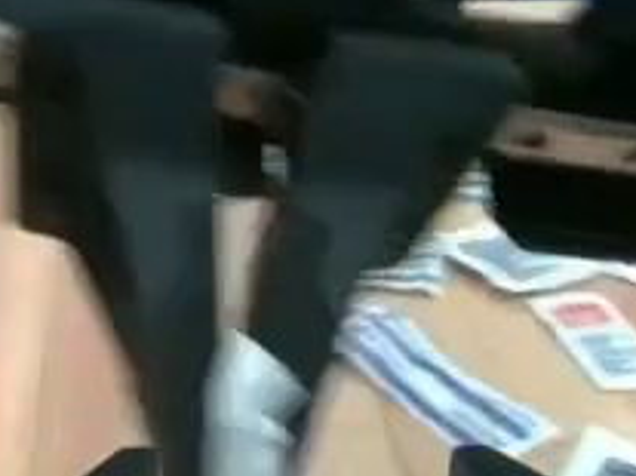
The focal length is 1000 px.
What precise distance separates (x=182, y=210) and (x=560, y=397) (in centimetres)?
26.7

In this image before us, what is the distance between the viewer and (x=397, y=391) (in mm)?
372

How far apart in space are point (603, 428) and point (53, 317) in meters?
0.218

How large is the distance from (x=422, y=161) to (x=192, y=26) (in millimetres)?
39

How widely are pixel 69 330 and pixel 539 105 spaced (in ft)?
0.876

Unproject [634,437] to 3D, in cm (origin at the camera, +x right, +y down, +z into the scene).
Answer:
(11.0, 7.1, 35.7)

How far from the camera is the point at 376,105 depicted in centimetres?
14.7

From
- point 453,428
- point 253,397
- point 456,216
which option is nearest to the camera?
point 253,397

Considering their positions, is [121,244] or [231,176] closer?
[121,244]

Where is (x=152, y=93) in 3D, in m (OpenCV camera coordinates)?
(-0.023, -0.020, 0.139)

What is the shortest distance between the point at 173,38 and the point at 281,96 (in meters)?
0.028

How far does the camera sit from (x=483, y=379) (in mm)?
384

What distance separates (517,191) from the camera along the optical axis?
0.652 ft

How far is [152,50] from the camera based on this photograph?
0.457ft

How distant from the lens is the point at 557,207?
0.199 meters

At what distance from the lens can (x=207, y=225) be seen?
0.140m

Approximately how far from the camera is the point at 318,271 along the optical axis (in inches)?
5.65

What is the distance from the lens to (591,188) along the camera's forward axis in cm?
19.4

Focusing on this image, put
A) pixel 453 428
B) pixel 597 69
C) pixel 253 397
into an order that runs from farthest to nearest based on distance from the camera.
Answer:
pixel 453 428, pixel 597 69, pixel 253 397

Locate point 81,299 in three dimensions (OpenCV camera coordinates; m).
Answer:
(-0.101, 0.026, 0.416)

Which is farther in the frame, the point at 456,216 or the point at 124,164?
the point at 456,216

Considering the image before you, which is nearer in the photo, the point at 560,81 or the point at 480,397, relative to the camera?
the point at 560,81
